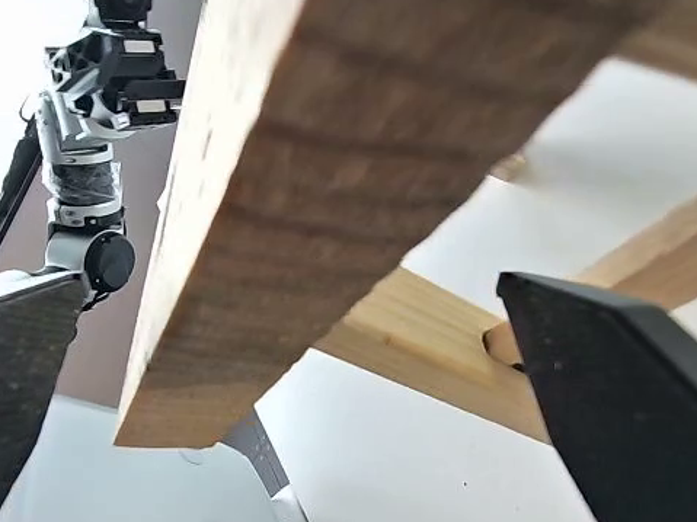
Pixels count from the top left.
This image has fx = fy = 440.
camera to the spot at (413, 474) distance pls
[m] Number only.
0.299
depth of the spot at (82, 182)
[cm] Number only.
42.8
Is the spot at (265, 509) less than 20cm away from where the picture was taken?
No.
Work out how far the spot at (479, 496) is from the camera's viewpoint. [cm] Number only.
26.6
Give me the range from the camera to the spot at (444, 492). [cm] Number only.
28.1
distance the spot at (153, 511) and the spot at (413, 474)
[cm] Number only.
16.4
